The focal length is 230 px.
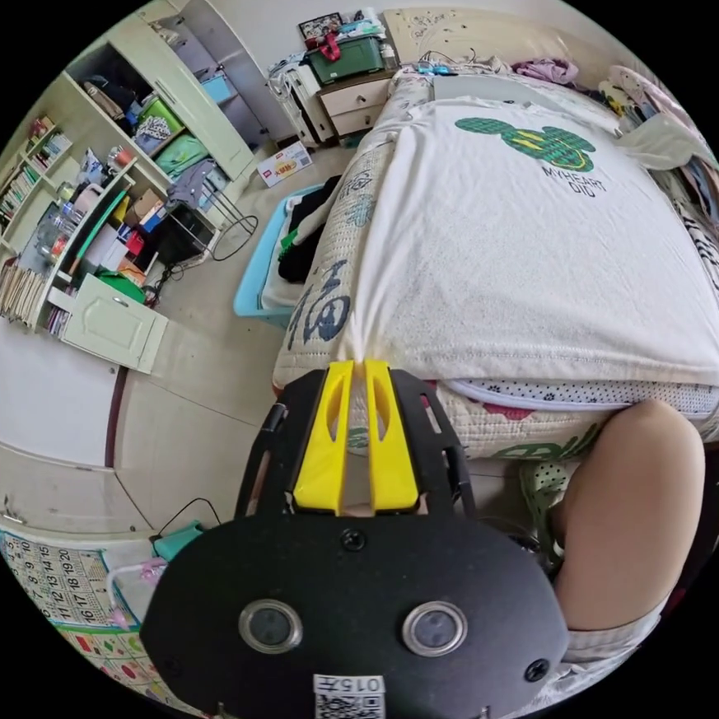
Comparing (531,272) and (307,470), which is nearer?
(307,470)

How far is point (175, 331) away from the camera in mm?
1271

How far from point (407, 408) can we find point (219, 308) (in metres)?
1.372

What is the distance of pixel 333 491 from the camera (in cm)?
6.3

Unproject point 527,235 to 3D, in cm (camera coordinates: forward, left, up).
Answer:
(17.8, -17.1, 12.6)

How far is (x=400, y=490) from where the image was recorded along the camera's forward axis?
0.206 feet

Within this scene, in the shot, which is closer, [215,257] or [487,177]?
[487,177]

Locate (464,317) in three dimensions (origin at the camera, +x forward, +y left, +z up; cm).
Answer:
(16.8, -8.2, 3.3)

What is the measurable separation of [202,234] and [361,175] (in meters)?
1.675

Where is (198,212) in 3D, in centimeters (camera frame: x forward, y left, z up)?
(127.6, 120.8, 109.8)

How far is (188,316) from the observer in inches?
49.55

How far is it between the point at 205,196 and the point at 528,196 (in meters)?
2.115

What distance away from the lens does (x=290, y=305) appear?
58.9 centimetres

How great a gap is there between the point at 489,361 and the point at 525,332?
40mm

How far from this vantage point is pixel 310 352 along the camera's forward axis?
228 millimetres

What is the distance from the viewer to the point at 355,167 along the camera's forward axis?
360mm

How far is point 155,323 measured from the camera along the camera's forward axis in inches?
49.90

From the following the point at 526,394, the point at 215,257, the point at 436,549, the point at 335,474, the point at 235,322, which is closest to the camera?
the point at 436,549

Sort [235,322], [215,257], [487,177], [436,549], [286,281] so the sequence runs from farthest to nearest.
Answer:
[215,257], [235,322], [286,281], [487,177], [436,549]

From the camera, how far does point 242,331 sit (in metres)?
1.023

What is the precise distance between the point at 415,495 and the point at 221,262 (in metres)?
1.730

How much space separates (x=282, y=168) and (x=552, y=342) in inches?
82.04

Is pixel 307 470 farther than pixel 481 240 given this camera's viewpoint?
No
